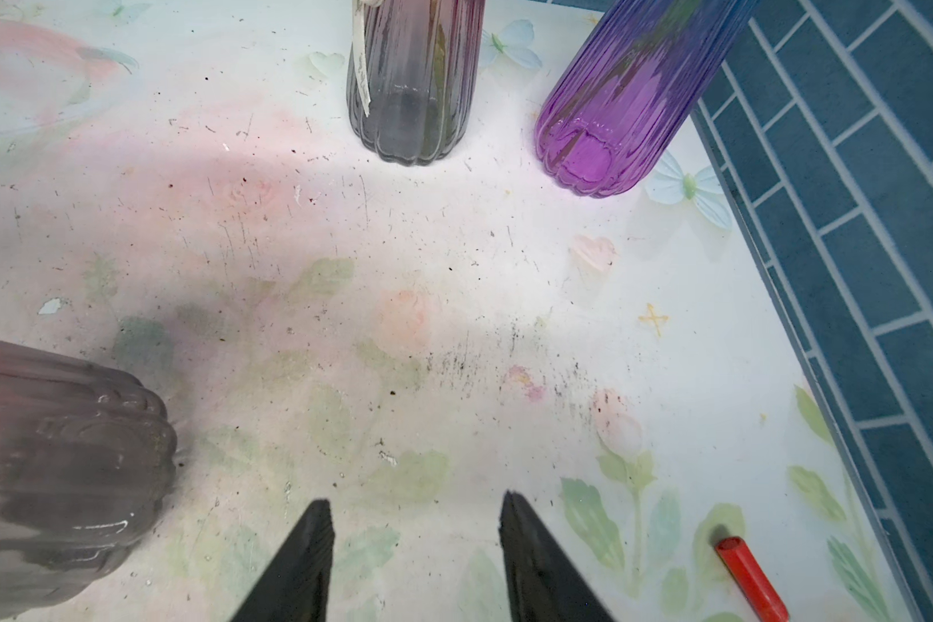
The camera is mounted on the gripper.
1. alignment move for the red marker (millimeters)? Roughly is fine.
right: 196; down: 146
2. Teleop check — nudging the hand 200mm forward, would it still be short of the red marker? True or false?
false
